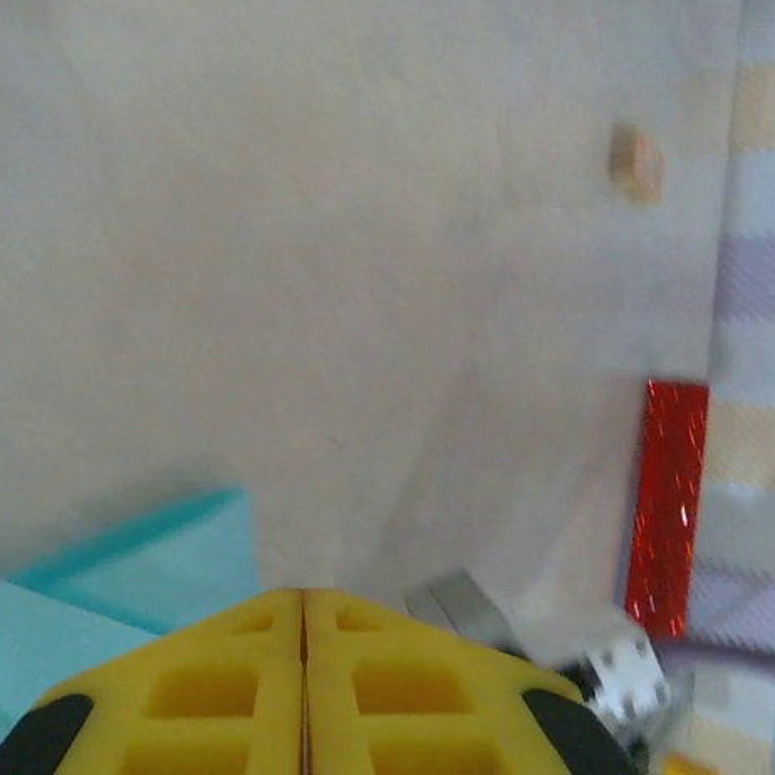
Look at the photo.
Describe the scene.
Yellow gripper fingers point up from the bottom edge over a pale surface. A teal object is at the lower left, a shiny red strip is on the right, and a small tan piece lies near the upper right. Some grey and white parts are partly hidden behind the gripper, and a striped cloth runs down the right side.

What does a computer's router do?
A router passes data between networks, such as a home network and the internet.

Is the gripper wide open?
No, its two yellow fingers are closed together.

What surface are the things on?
They're on a plain, pale beige-grey surface, with a striped cloth along the right side.

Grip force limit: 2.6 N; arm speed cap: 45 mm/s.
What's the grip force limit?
2.6 N

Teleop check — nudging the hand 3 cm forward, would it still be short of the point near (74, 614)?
Yes

